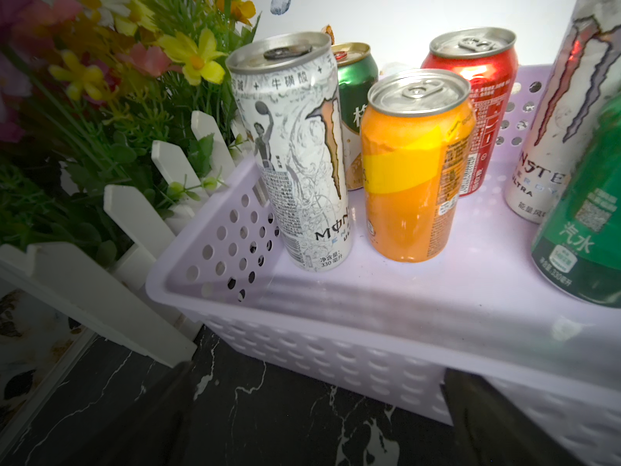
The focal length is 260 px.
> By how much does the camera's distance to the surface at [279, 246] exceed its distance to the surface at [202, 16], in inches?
3.7 inches
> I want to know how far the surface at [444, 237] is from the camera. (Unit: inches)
7.8 inches
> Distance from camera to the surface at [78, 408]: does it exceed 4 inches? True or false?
True
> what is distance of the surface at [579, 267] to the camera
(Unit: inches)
5.7 inches
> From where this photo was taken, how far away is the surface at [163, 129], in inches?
6.4 inches
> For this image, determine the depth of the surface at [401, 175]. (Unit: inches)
6.1 inches
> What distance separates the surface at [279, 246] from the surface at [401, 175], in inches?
5.0 inches
